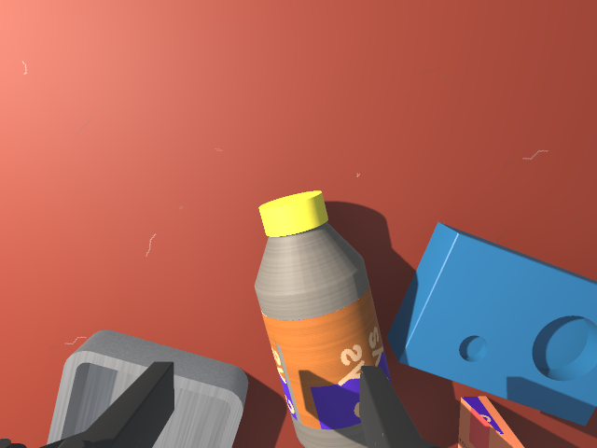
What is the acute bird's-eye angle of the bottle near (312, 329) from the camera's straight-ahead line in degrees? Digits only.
13

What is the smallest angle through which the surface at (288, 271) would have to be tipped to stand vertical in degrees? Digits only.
54

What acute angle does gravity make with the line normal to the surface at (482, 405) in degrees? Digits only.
90

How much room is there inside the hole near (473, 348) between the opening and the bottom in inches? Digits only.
0.2

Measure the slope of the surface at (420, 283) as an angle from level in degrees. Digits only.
90

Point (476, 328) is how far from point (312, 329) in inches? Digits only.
3.4

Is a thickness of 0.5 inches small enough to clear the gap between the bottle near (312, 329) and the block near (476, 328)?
no

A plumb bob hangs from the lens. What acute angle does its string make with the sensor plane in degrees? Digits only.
79

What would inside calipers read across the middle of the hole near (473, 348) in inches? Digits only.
0.6

